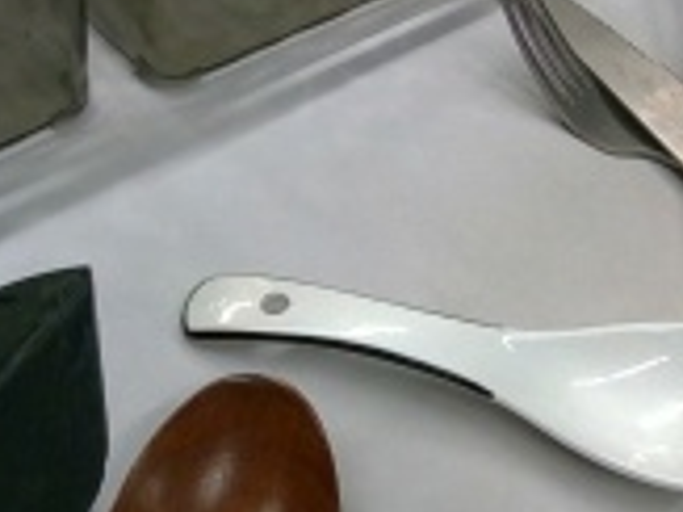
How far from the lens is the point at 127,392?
188mm

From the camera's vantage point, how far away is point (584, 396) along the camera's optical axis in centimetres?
19.3

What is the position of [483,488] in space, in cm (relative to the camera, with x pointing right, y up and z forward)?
(3.0, -4.8, 18.8)

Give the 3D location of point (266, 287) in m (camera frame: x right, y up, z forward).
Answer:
(-0.016, -0.007, 0.201)

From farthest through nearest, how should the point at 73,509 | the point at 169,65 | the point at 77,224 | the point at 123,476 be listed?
the point at 169,65
the point at 77,224
the point at 123,476
the point at 73,509

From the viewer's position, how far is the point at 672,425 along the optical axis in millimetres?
191

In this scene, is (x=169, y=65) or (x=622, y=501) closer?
(x=622, y=501)

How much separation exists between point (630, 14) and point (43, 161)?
0.20 m

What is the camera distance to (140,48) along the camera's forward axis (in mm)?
241

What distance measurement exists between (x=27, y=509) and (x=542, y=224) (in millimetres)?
182

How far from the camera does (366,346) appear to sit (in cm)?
19.1

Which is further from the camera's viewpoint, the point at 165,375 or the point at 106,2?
the point at 106,2

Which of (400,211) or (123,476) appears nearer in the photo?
(123,476)

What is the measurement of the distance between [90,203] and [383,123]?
0.08 meters

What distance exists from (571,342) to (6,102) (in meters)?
0.14

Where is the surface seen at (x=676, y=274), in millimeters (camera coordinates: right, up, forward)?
(88, -5, 236)

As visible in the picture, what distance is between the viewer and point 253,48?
25.7 centimetres

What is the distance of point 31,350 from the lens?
80 mm

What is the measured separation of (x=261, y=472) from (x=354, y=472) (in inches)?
1.09

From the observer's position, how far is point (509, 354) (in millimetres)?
195

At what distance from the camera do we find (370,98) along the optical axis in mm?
259

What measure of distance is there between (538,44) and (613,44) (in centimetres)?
2.3

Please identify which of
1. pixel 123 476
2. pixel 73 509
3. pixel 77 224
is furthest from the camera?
pixel 77 224
